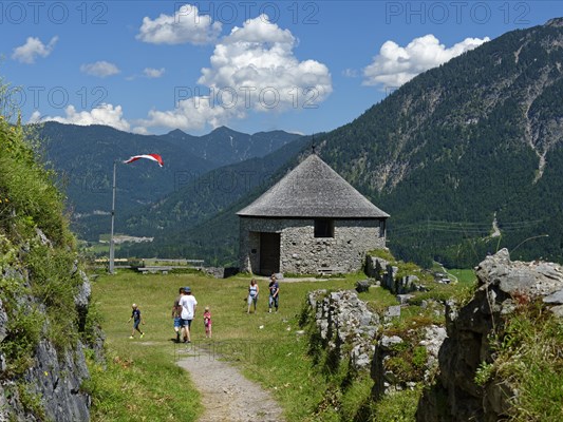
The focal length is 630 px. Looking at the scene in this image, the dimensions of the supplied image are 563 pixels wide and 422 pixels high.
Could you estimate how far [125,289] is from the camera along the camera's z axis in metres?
30.1

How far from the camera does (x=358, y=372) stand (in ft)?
37.2

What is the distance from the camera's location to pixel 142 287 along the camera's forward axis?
3059cm

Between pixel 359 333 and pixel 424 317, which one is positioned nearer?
pixel 424 317

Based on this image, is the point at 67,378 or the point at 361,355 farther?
the point at 361,355

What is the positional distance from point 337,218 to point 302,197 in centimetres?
273

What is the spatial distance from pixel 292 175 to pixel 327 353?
27117mm

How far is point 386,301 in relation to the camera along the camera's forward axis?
23.4 meters

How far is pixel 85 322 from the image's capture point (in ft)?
36.0

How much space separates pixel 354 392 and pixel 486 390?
5.66 m

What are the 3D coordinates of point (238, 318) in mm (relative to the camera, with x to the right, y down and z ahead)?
(-1619, 4009, 23725)

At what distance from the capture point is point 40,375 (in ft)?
24.3

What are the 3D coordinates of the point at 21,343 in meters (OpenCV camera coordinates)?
(-2.88, 1.47, 7.03)

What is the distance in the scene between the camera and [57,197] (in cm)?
1133

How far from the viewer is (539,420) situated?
452 cm

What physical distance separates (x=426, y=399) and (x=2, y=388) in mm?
4603

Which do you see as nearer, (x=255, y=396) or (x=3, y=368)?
(x=3, y=368)

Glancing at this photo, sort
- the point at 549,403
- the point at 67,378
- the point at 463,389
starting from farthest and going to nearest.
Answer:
the point at 67,378
the point at 463,389
the point at 549,403

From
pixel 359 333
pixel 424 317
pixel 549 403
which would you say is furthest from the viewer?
pixel 359 333

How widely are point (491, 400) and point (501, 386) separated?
0.69ft

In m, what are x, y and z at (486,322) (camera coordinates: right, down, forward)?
(1.86, 1.01, 5.76)

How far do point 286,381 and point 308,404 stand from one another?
211cm

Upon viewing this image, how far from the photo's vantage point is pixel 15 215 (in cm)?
861
